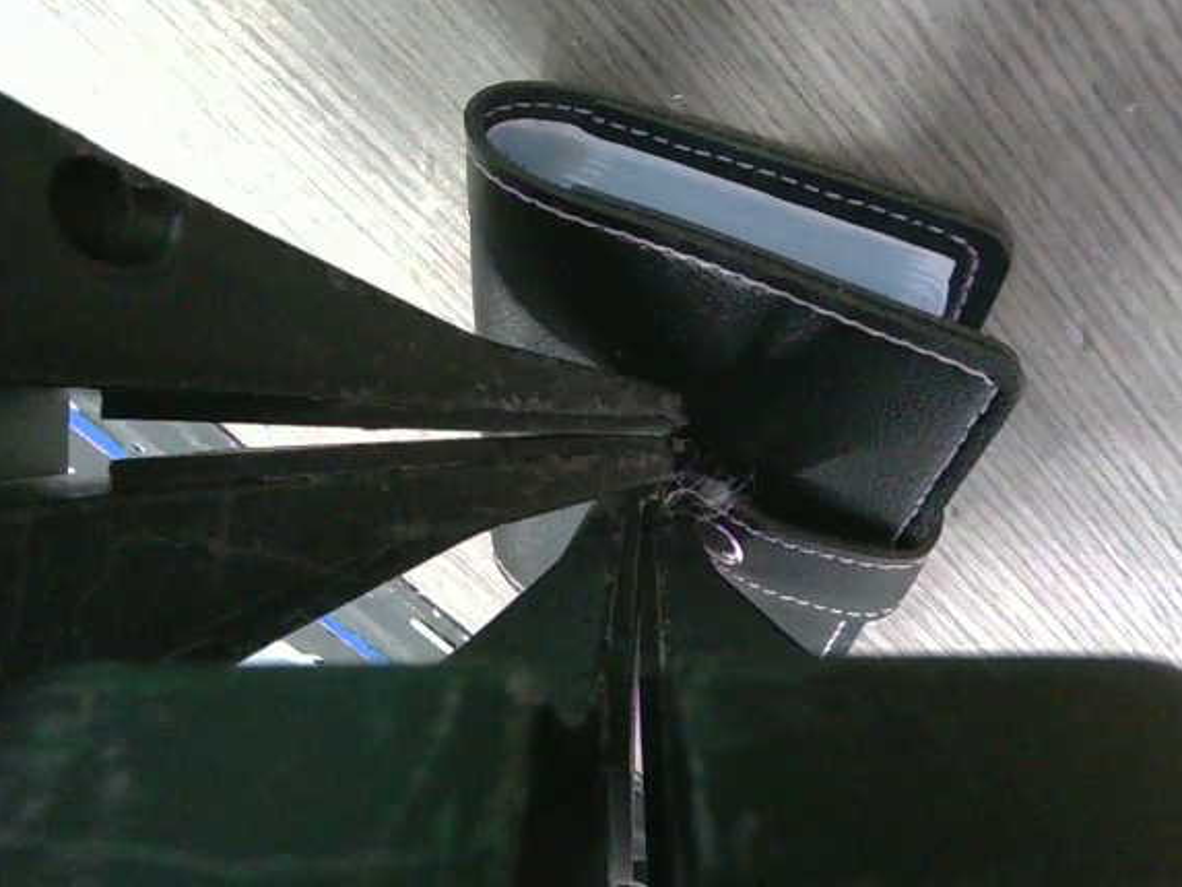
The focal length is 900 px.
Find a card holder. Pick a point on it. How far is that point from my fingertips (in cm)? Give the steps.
Where the fingertips would meet: pixel (641, 511), depth ≈ 14.9 cm
Card holder: pixel (692, 263), depth ≈ 10.8 cm
Forward = object depth - fingertip depth = 10.8 - 14.9 = -4.1 cm
Right of the fingertips ≈ 0.7 cm
Down from the fingertips ≈ -3.5 cm
Distance = √(forward² + right² + down²) = √((-4.1)² + 0.7² + (-3.5)²) = 5.4 cm
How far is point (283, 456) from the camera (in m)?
0.079
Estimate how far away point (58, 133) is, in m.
0.059
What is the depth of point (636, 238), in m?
0.108
